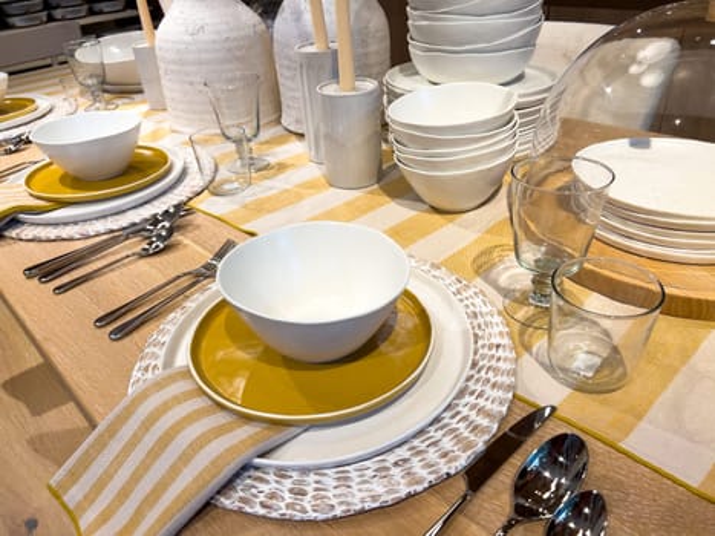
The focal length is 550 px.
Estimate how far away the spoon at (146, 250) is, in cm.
69.1
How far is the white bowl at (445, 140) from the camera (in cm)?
69.0
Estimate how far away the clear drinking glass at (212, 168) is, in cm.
91.4
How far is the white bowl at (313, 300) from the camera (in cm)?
51.6
